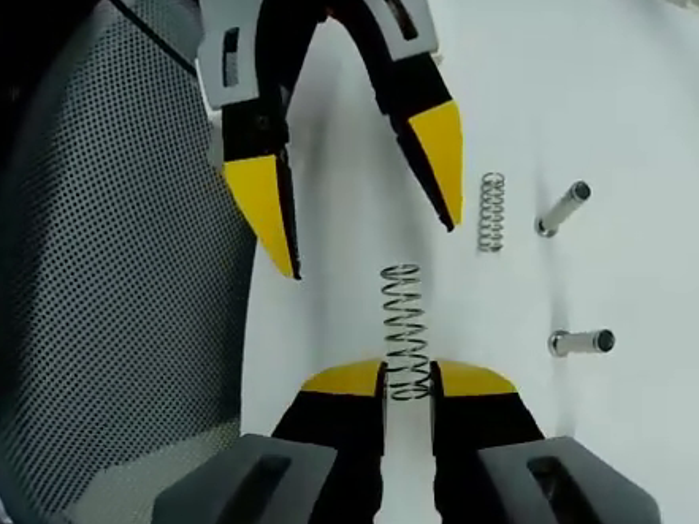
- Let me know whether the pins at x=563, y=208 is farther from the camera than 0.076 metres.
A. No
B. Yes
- B
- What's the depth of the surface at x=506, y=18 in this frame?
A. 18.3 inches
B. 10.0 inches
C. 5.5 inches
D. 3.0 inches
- B
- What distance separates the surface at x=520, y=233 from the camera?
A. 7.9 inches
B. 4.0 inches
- A
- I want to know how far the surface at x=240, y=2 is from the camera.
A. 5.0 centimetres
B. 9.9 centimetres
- B
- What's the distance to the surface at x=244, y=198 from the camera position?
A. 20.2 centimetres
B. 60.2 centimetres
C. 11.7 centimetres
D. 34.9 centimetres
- C
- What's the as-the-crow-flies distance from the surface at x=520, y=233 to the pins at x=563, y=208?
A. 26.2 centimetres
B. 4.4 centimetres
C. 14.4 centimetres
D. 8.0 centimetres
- B
